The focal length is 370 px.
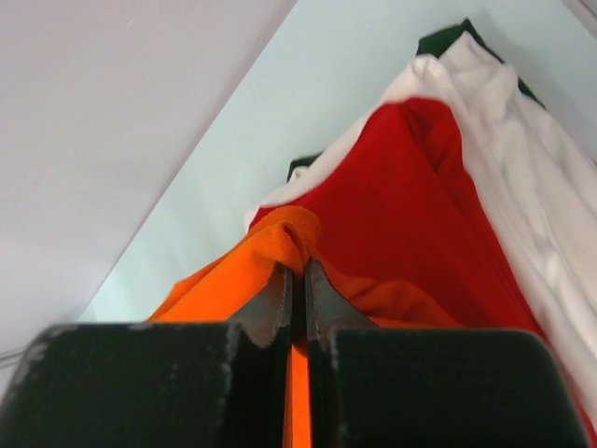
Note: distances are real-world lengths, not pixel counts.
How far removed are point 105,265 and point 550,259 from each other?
661 mm

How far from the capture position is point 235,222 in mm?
483

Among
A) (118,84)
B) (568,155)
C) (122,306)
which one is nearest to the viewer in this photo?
(568,155)

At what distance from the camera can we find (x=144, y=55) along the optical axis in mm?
324

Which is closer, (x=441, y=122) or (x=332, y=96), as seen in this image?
(x=441, y=122)

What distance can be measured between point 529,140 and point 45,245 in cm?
57.8

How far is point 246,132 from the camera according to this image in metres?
0.461

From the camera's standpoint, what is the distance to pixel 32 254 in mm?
506

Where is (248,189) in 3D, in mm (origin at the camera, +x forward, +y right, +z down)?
(464, -67, -51)

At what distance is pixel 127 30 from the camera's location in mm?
297

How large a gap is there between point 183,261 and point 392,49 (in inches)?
16.58

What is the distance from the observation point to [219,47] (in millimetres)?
355

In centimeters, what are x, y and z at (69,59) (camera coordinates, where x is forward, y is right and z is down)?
(29.5, -19.0, -14.0)

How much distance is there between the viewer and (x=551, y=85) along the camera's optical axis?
243 millimetres

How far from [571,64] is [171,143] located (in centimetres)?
39.7

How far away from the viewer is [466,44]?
0.221 m

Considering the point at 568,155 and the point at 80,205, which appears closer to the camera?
the point at 568,155

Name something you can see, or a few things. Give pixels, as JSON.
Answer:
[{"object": "orange t-shirt", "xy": [214, 280]}, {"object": "red t-shirt", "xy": [411, 187]}]
